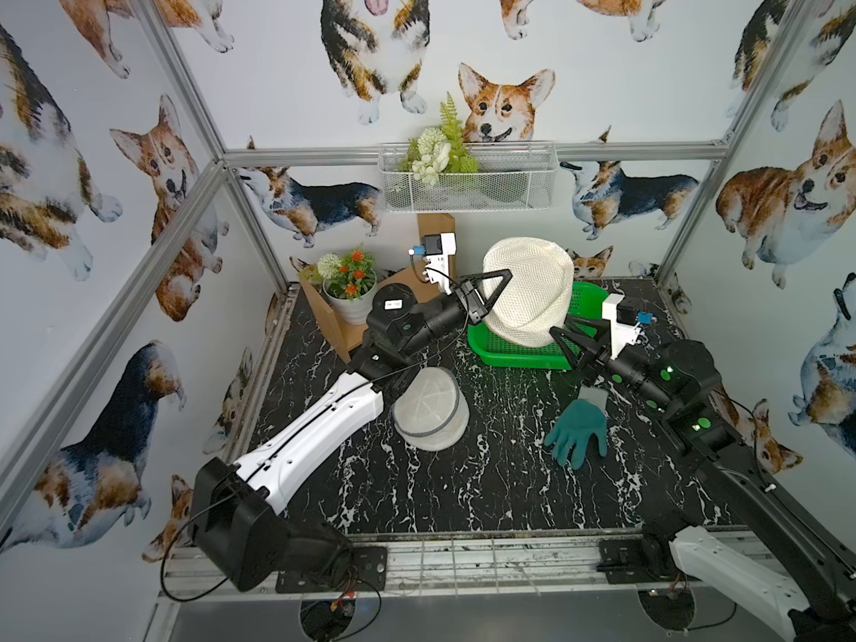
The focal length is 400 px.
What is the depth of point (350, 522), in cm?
80.8
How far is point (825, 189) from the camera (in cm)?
73.6
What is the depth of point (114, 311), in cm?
62.4
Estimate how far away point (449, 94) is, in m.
0.752
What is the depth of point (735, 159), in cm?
94.6
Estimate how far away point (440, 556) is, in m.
0.773
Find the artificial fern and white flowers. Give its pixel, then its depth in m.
(435, 150), 0.807 m
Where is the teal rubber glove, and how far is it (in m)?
(585, 418), 0.950 m
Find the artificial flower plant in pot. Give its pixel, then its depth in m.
(350, 275), 0.944 m
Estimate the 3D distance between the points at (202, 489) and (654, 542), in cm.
67.5
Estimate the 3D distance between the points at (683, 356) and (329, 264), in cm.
76.0
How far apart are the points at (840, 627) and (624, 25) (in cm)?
95.3
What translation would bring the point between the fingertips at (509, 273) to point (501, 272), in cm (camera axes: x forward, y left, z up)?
-0.9, 1.4, 0.0
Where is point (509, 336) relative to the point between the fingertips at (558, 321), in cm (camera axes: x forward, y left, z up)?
5.5, 7.4, -2.8
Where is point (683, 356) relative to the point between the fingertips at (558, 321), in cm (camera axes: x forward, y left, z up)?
-14.4, -12.6, -4.3
